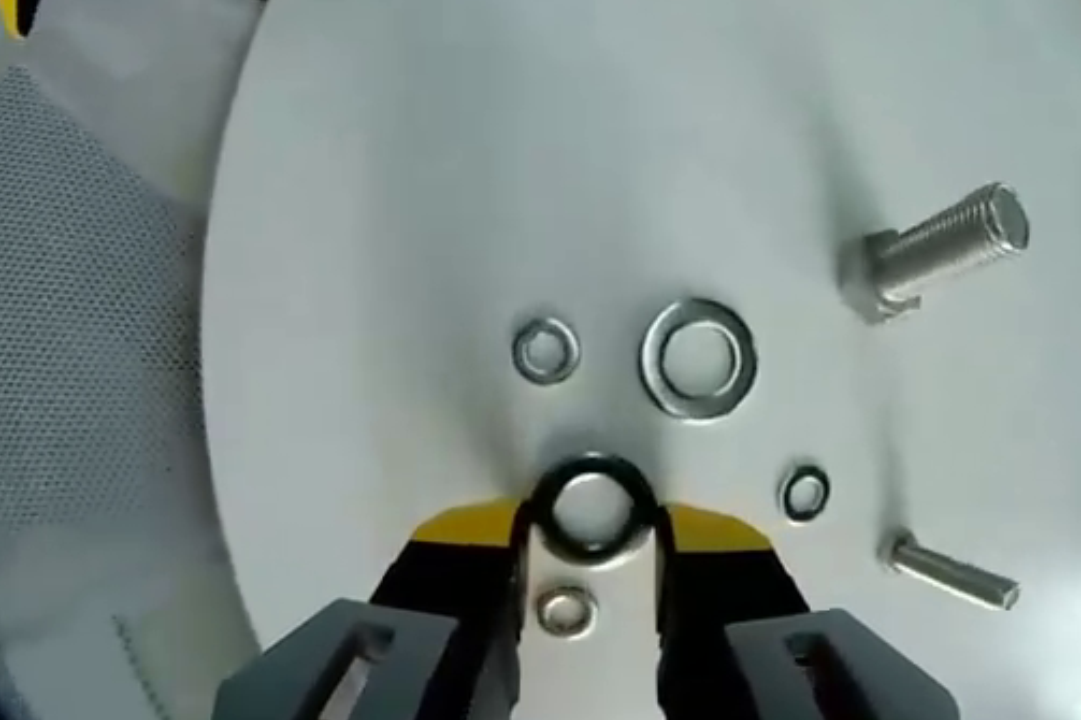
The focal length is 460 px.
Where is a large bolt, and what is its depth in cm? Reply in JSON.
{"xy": [935, 250], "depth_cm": 8.8}
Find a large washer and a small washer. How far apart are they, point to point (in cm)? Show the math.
Large washer: at (699, 355), depth ~ 12.5 cm
Small washer: at (546, 351), depth ~ 12.7 cm
Gap across the image ~ 4.3 cm
Depth gap = 12.7 - 12.5 = 0.2 cm
Distance = sqrt(gap across the image**2 + depth gap**2) = sqrt(4.3**2 + 0.2**2) = 4.3 cm
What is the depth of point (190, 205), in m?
0.142
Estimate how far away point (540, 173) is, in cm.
13.7
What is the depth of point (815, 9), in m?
0.153
